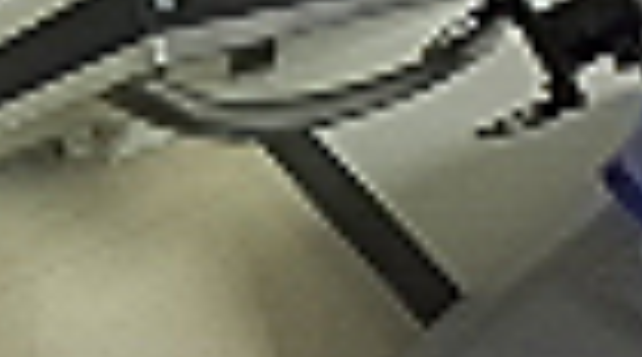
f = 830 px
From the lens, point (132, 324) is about 4ft away.
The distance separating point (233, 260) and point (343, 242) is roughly 1ft.
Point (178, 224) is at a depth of 5ft.
